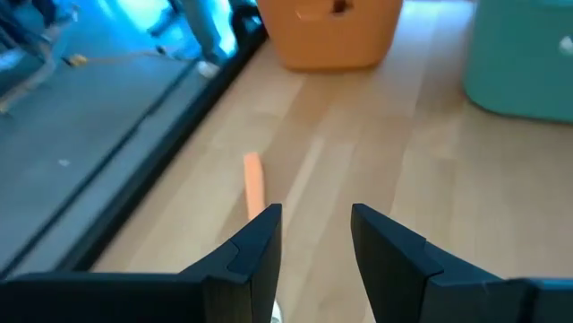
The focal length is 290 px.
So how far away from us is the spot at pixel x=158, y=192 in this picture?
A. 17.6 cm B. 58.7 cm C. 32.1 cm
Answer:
C
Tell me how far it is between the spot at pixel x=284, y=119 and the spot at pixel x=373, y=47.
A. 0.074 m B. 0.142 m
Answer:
B
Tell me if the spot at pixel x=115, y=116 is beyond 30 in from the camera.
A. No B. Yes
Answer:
B
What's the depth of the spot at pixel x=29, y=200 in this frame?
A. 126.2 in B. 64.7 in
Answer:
B
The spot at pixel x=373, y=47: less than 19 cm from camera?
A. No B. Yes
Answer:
A
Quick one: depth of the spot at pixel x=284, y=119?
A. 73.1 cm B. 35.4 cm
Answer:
B
